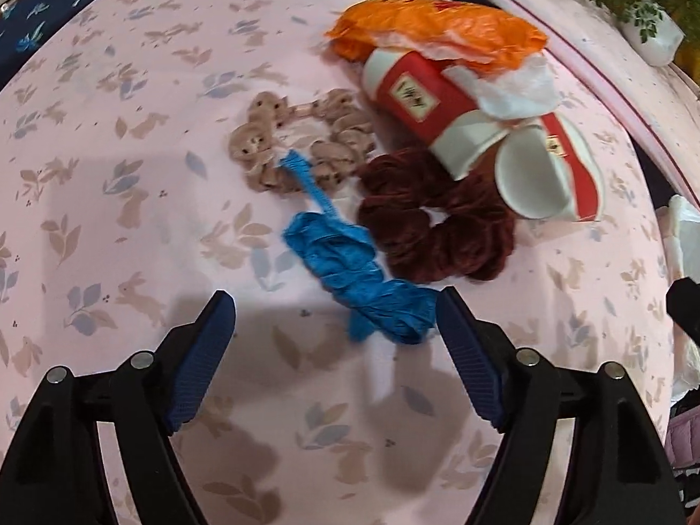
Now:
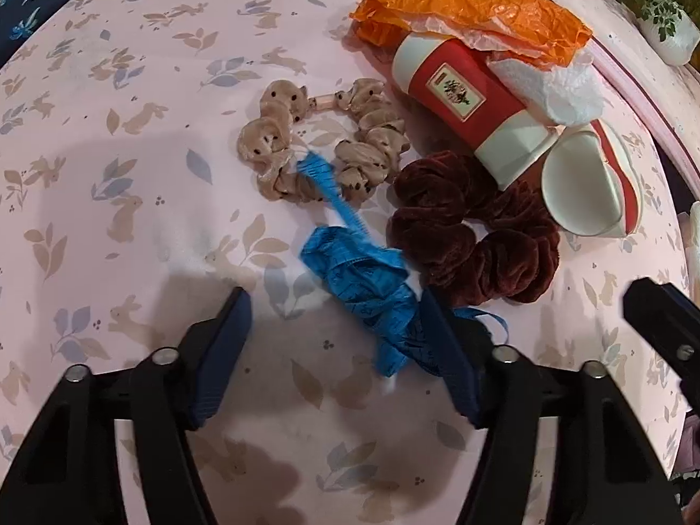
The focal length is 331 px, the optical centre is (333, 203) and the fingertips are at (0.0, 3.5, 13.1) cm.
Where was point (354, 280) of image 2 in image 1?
[328, 255]
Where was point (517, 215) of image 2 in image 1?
[473, 202]
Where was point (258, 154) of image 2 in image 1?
[246, 153]
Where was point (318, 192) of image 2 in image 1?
[297, 184]
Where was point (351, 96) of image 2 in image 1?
[325, 104]
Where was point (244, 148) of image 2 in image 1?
[234, 149]
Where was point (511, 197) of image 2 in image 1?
[468, 187]
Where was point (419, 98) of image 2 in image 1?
[383, 103]
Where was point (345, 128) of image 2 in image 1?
[321, 131]
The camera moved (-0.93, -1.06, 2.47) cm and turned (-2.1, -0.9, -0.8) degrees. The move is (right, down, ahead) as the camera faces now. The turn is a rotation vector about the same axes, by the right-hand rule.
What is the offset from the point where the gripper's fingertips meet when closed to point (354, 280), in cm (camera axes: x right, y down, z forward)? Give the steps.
Match in image 1: (328, 255)
Lens distortion: small
With the camera's turn undone = (328, 255) rotated by (2.1, 0.9, 0.8) degrees = (333, 243)
Shift in y = 243 − 280 = -37 px
Pixels from centre = 243 − 203 = 40 px
Depth = (focal length × move down − pixels from centre × move ahead) / shift = (331 × (-1.06) − 40 × 2.47) / (-37) = (-350.86 − 98.8) / (-37) = -449.66 / (-37) = 12.2 cm
Right of the camera = (x − centre x) × depth / focal length = (354 − 333) × 12.2 / 331 = 0.8 cm
Down from the camera = (y − centre y) × depth / focal length = (280 − 203) × 12.2 / 331 = 2.8 cm
From the fingertips = (right, down, depth) − fingertips = (0.8, 2.8, 12.2) − (0.0, 3.5, 13.1) = (0.8, -0.7, -0.9) cm
If I closed now, would that point be between the fingertips? yes
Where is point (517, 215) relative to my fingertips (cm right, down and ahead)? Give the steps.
Match in image 1: (473, 202)
Lens distortion: too large to triangulate
Depth ≈ 13.7 cm
Right of the camera ≈ 8.6 cm
Down from the camera ≈ 0.5 cm
From the fingertips = (right, down, depth) − fingertips = (8.6, 0.5, 13.7) − (0.0, 3.5, 13.1) = (8.6, -3.0, 0.6) cm
If I closed now, would that point be between the fingertips? no
